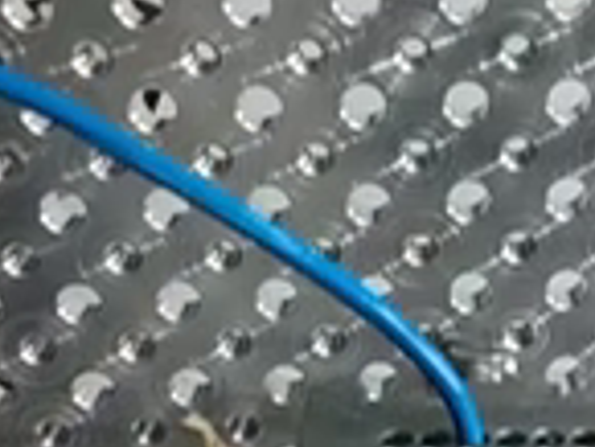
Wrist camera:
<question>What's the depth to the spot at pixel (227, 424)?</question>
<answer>26.8 centimeters</answer>
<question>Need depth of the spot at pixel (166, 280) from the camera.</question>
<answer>25.7 centimeters</answer>
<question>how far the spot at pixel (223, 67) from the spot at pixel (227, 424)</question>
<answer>7.7 centimeters</answer>
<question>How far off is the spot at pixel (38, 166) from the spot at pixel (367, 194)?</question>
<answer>6.3 centimeters</answer>
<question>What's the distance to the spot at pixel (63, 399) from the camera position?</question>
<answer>26.9 centimeters</answer>
